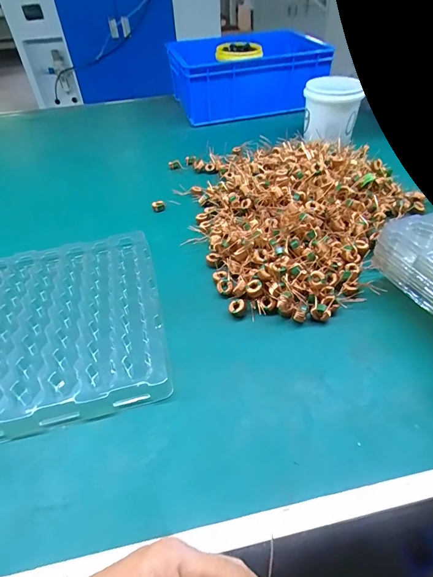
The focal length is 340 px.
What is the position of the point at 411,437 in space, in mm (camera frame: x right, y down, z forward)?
(177, 135, 312)

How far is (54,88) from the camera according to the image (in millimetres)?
2337

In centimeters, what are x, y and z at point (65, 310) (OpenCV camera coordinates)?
(-19.1, 2.8, 43.6)

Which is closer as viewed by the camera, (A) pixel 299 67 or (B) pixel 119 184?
(A) pixel 299 67

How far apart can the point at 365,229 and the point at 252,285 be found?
19.8 cm

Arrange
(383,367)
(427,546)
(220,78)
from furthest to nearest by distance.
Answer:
(220,78) → (427,546) → (383,367)

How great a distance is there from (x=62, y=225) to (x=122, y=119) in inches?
18.42

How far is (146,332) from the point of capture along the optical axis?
39.9 centimetres

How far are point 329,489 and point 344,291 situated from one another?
232 millimetres

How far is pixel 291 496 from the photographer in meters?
0.28

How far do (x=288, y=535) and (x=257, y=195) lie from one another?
450 mm

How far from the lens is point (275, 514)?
0.889ft

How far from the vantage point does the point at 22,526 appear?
27.3 cm

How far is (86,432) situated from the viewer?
1.081 ft

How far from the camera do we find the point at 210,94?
0.89 m

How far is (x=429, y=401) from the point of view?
1.102ft

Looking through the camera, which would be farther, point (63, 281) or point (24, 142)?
point (24, 142)

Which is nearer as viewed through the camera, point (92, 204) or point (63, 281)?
point (63, 281)

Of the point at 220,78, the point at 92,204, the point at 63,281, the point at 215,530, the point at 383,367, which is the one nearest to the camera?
the point at 215,530

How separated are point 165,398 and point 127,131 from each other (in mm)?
1034

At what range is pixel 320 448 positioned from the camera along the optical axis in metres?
0.31

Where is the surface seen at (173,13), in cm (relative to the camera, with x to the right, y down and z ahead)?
(-27.4, -177.2, 221.3)
